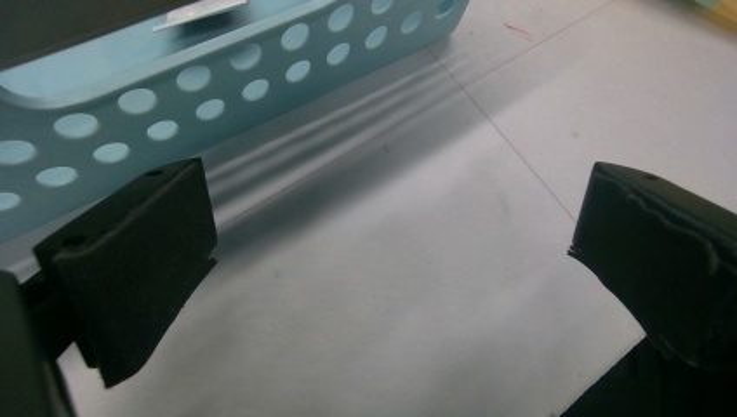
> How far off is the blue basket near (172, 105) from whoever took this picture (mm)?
about 102 mm
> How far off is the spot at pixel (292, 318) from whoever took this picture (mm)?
about 117 mm
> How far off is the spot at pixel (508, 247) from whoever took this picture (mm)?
about 130 mm
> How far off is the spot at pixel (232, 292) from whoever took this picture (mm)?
about 118 mm
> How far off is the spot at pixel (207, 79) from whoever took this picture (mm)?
about 101 mm
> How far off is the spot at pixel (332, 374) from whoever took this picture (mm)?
about 113 mm
